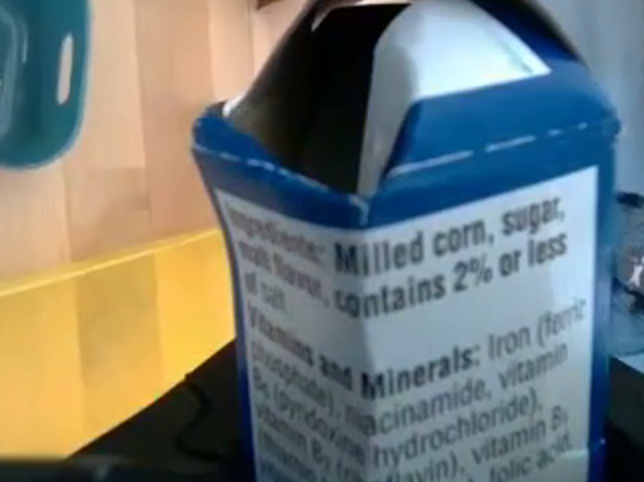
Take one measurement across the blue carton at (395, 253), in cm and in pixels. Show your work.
Physical span ≈ 3.5 cm
Edge pixels: (228, 250), (610, 258)
Apparent span = √((610 − 228)² + (258 − 250)²) = 382 px
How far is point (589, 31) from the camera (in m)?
2.403
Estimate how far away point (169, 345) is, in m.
0.389
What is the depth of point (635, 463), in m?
0.063
